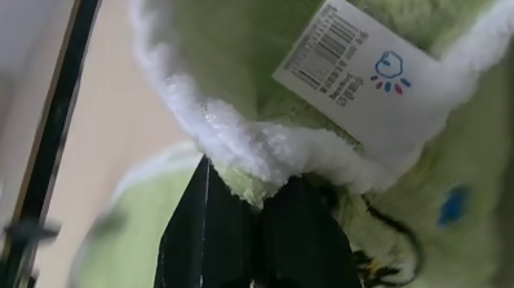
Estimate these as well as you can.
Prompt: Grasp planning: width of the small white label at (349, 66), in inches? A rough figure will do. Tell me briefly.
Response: 1 inch

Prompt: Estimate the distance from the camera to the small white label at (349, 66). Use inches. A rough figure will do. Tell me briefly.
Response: That's 5 inches.

